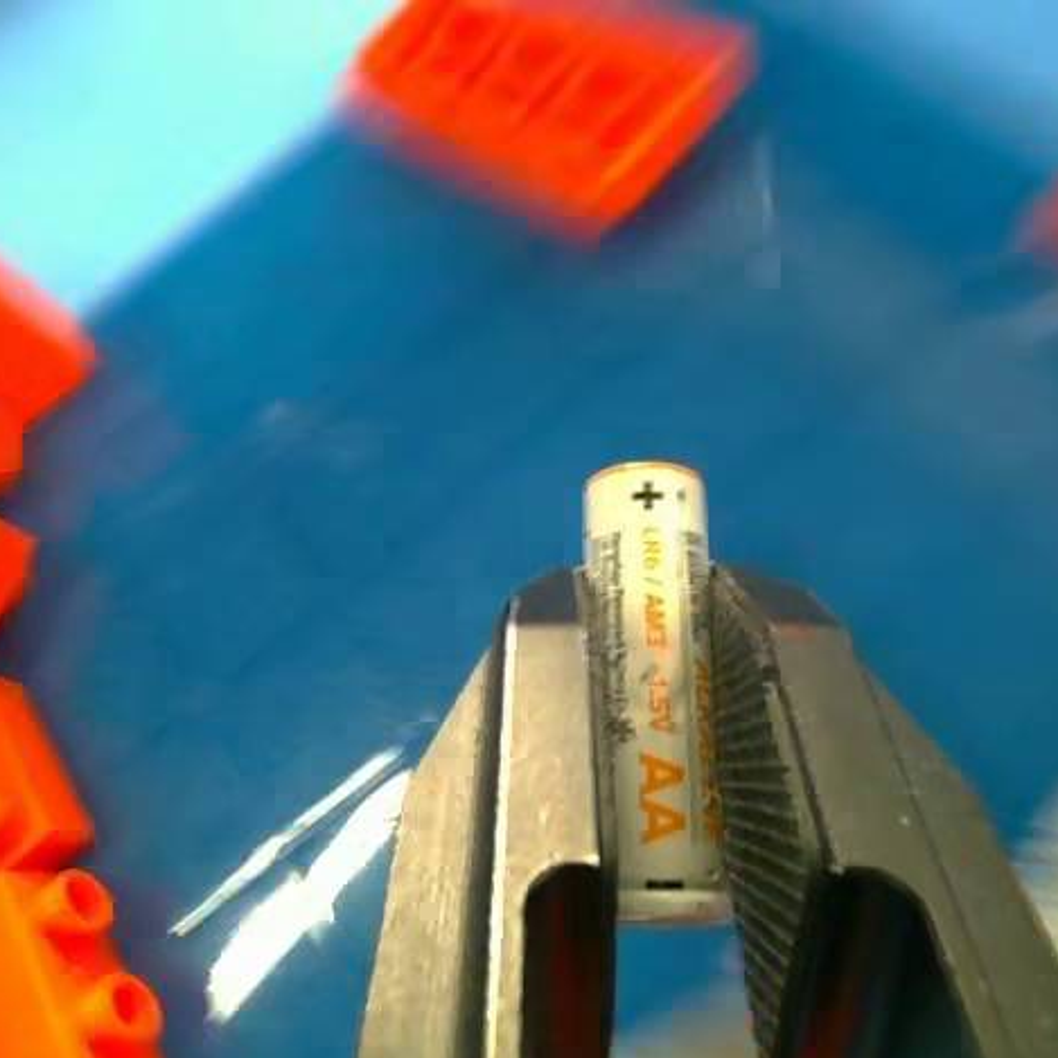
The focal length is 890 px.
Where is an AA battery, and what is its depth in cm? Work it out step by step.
Location: (646, 677)
Edge pixels: (642, 463), (663, 919)
Apparent span = sqrt((663 - 642)^2 + (919 - 463)^2) = 456 px
Actual span: about 4.7 cm
Depth = focal length * actual span / apparent span = 890 * 4.7 / 456 = 9.2 cm
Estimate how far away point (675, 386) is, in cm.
13.2
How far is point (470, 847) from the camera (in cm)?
6.2
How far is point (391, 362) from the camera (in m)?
0.15
